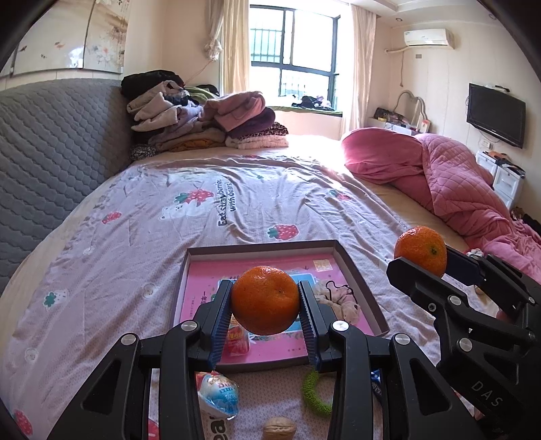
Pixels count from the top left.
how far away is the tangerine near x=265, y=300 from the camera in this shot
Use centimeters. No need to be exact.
10 centimeters.
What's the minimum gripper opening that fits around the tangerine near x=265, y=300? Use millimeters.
36 millimeters.
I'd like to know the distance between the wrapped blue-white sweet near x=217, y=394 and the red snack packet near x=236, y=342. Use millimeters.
76 millimeters.
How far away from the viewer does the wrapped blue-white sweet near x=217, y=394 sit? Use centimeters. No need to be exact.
16 centimeters.
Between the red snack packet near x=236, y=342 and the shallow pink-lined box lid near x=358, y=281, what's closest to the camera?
The red snack packet.
